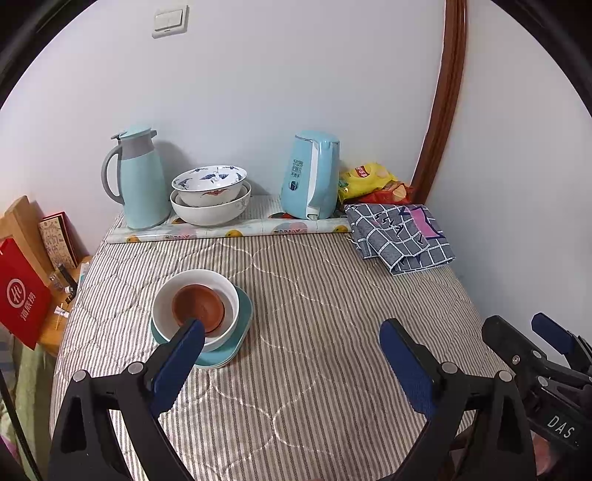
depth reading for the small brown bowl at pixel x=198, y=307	292 mm
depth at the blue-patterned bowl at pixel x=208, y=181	550 mm
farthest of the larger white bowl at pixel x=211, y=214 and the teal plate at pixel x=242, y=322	the larger white bowl
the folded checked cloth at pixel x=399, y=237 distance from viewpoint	501 mm
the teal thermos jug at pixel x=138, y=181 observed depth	406 mm
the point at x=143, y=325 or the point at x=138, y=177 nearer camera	the point at x=143, y=325
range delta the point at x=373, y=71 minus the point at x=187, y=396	200 mm
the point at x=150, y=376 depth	61 mm
